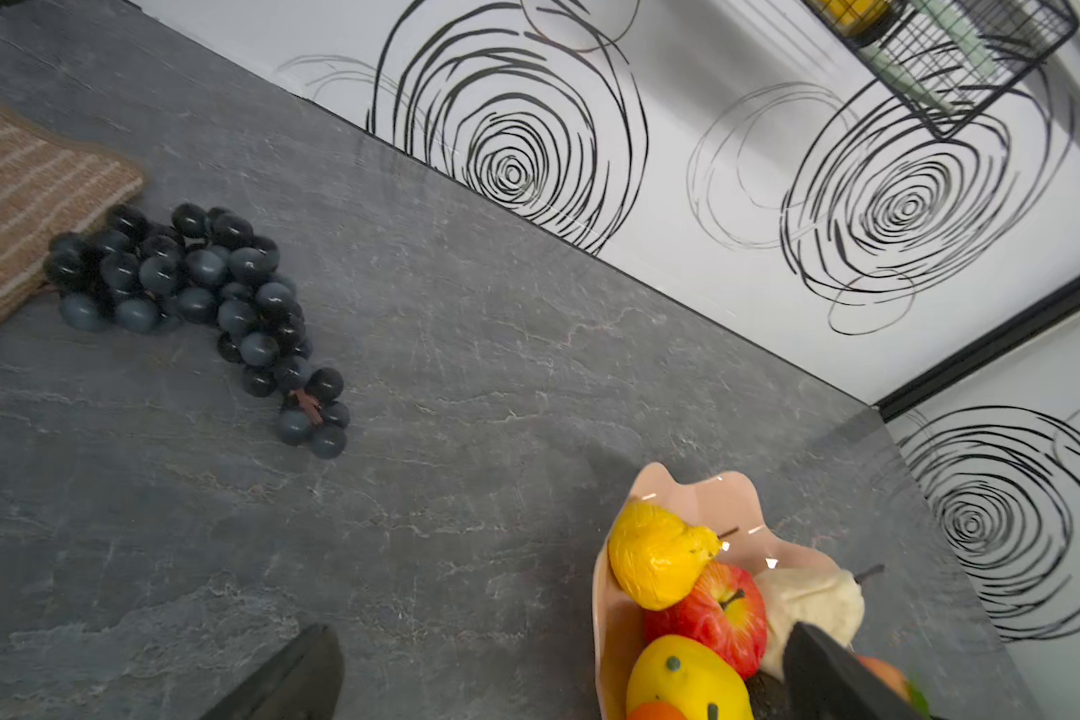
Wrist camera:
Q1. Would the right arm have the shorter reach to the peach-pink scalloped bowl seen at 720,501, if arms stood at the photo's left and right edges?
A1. yes

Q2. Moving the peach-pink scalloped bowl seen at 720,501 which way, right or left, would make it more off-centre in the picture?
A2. right

